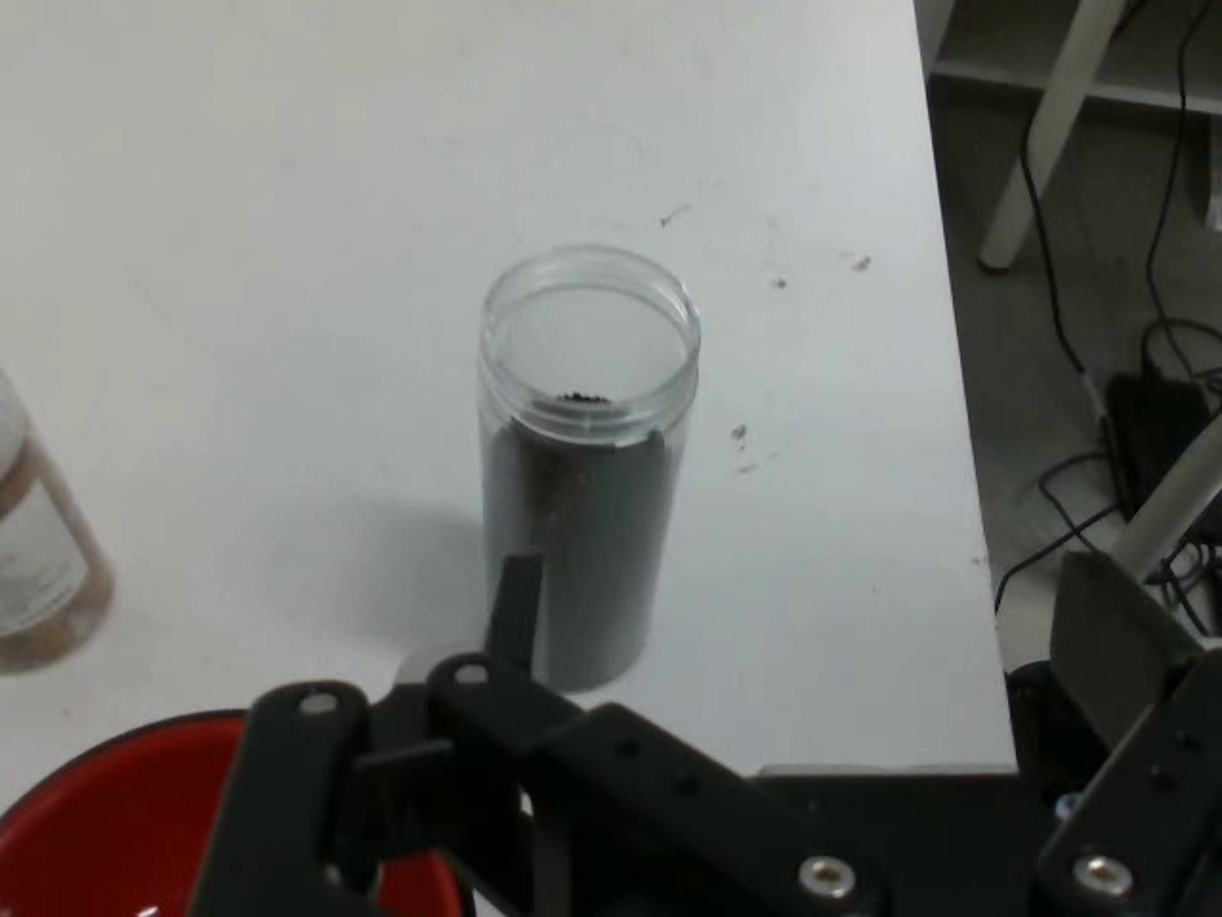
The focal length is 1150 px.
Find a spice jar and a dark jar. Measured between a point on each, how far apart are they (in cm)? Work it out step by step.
Spice jar: at (29, 560), depth ~ 39.3 cm
Dark jar: at (583, 470), depth ~ 32.7 cm
Difference across the image ~ 19.1 cm
Depth difference = 39.3 - 32.7 = 6.6 cm
Distance = sqrt(difference across the image**2 + depth difference**2) = sqrt(19.1**2 + 6.6**2) = 20.2 cm
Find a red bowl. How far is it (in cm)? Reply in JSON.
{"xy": [96, 833], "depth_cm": 36.0}
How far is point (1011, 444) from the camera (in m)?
1.23
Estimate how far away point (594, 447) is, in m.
0.32
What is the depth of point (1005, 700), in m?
0.46
